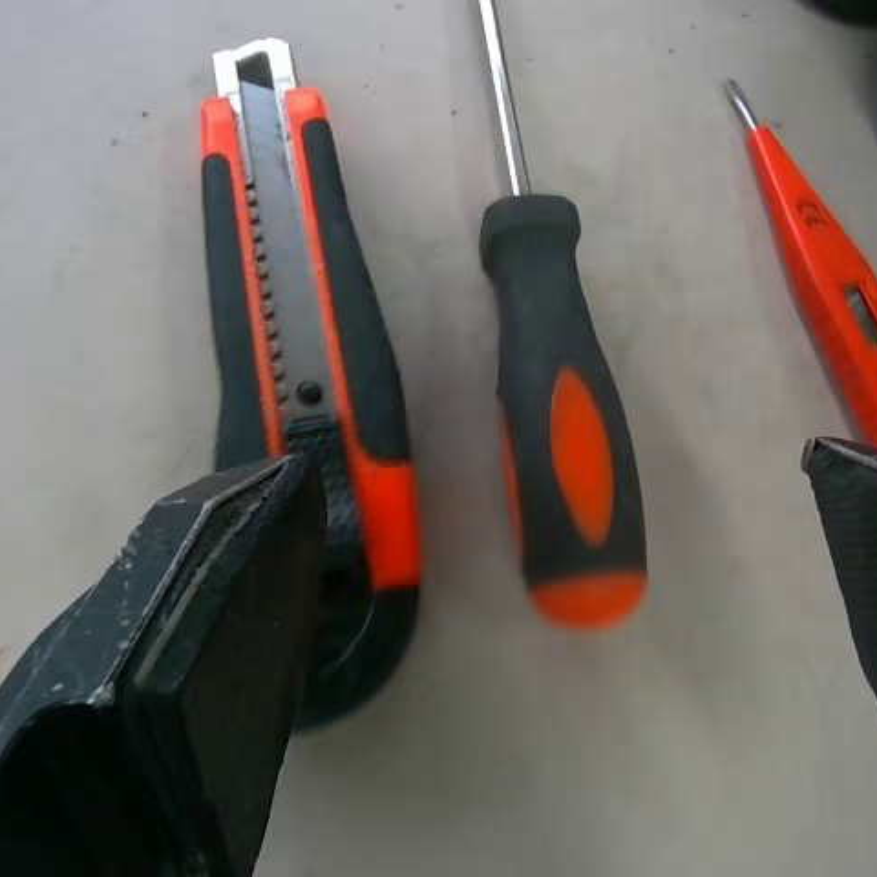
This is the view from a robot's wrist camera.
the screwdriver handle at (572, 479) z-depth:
132mm
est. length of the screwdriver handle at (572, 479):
93mm
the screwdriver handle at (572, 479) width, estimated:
23mm
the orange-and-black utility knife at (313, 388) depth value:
136mm
